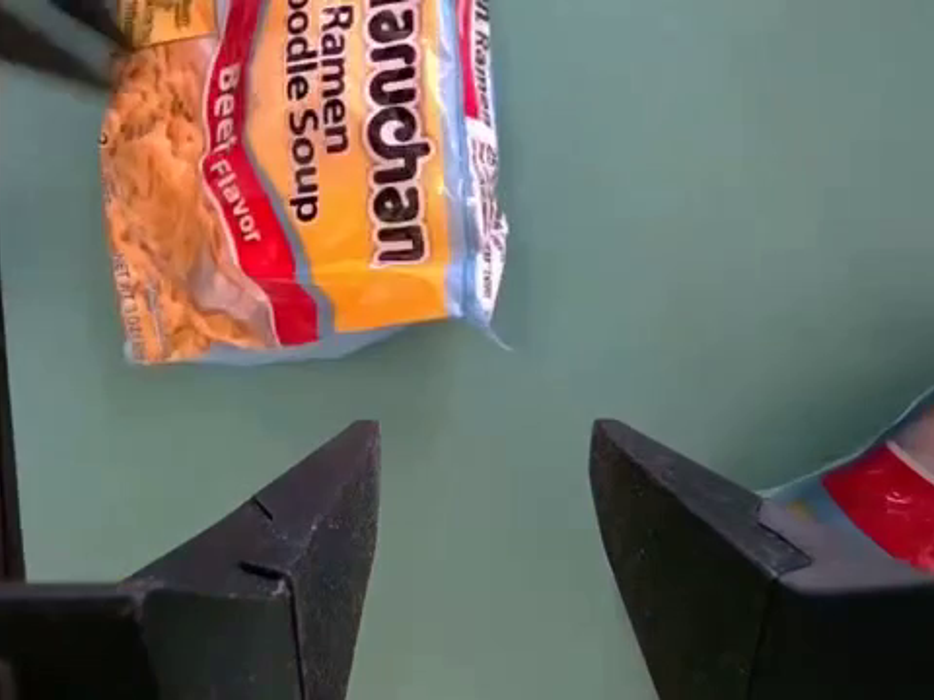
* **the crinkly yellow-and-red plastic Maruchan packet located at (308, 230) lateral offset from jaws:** 45 mm left
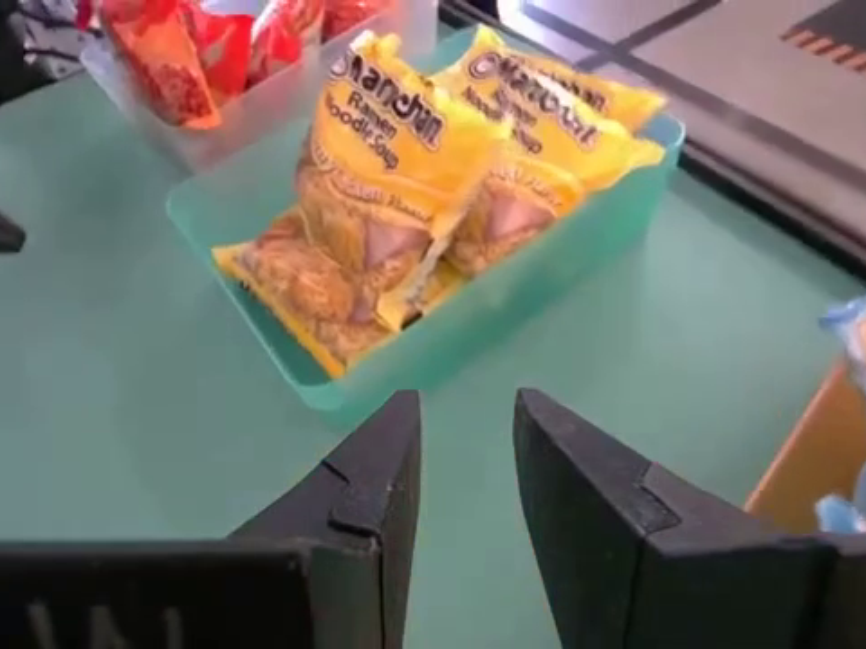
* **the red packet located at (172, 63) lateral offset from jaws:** 174 mm left
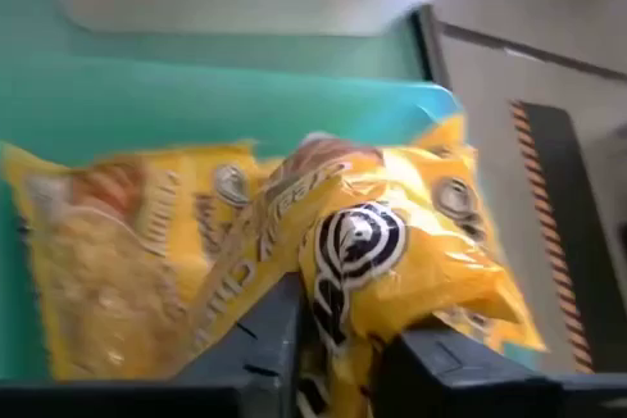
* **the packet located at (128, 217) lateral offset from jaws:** 82 mm left
